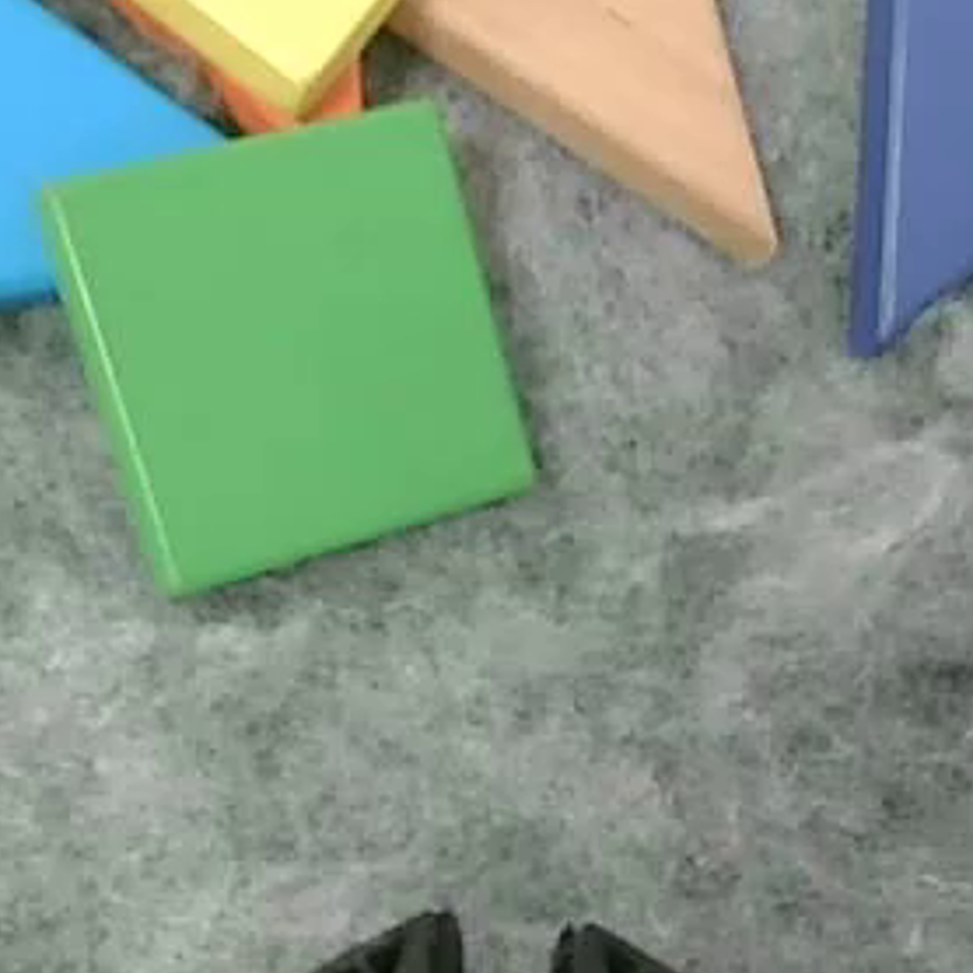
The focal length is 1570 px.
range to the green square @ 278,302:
5 inches
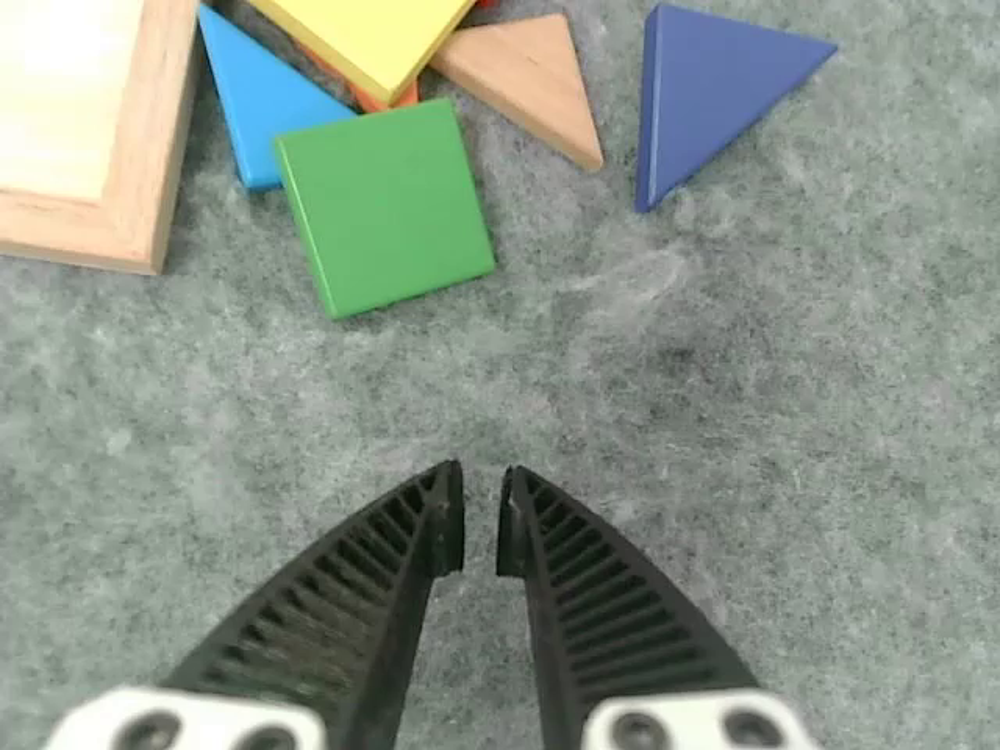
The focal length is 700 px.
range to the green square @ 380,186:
5 inches
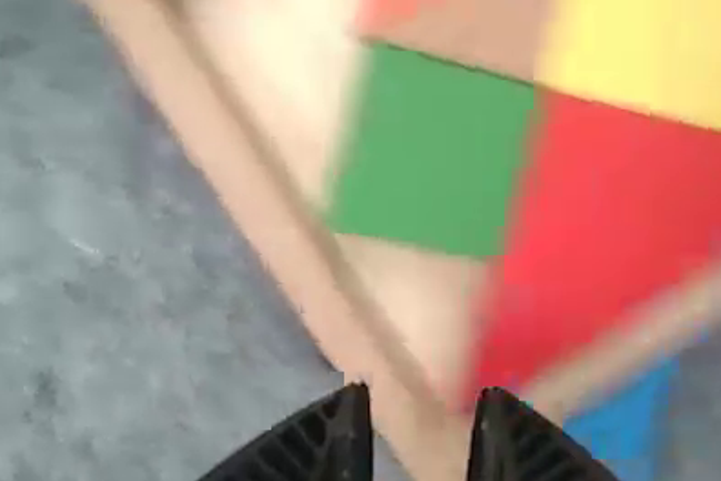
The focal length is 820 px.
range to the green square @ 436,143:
6 inches
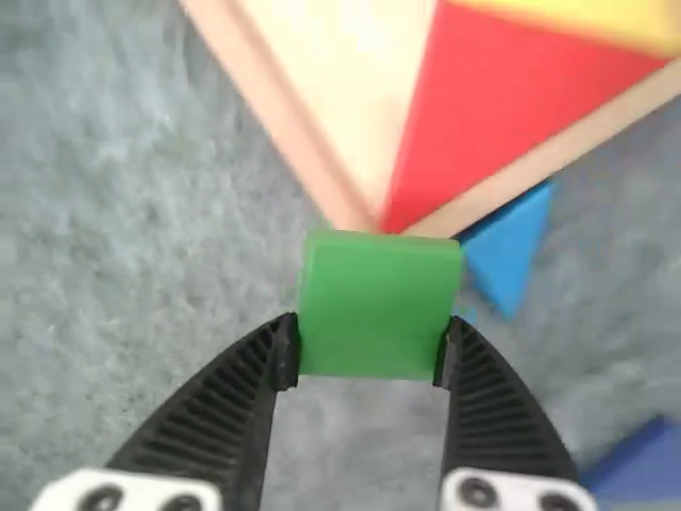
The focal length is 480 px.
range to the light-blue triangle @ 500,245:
6 inches
